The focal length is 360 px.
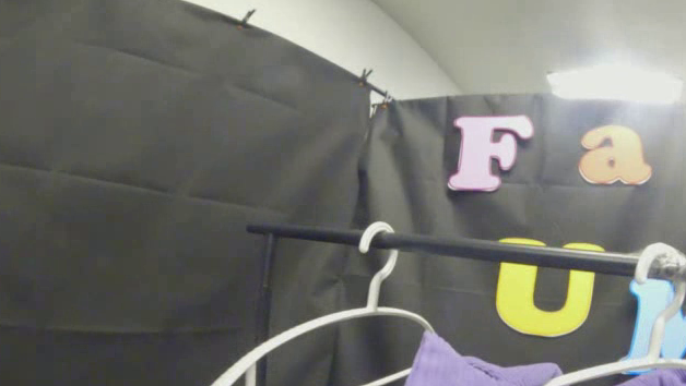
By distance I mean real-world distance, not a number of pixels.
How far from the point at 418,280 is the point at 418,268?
45 mm

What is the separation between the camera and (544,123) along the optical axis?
3.574 feet

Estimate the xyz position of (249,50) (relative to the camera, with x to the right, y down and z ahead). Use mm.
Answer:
(-348, -601, 1150)

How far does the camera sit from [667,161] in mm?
737

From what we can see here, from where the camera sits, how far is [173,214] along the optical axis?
2.818 ft

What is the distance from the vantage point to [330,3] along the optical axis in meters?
2.089

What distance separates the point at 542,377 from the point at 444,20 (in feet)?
10.157

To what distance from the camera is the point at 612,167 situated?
0.870 metres

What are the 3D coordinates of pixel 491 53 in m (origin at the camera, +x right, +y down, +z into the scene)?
(1.286, -1.533, 2.800)

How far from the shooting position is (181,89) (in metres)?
0.941

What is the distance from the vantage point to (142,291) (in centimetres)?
74.8

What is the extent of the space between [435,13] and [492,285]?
8.558 ft

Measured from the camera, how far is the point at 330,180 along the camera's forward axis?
126.5 cm

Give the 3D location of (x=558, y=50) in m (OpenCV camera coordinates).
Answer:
(1.725, -1.490, 2.327)

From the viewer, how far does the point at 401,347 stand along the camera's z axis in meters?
0.943

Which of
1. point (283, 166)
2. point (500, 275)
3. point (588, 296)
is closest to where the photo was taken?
point (588, 296)

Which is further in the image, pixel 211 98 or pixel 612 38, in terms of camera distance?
pixel 612 38

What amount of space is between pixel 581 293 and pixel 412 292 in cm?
52.3

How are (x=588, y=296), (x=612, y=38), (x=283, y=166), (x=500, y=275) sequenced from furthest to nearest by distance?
(x=612, y=38) → (x=283, y=166) → (x=500, y=275) → (x=588, y=296)

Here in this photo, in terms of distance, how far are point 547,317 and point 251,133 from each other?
1.103 m

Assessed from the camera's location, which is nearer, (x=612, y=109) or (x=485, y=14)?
(x=612, y=109)

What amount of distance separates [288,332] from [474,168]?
3.494ft

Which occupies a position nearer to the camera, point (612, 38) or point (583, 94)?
point (583, 94)
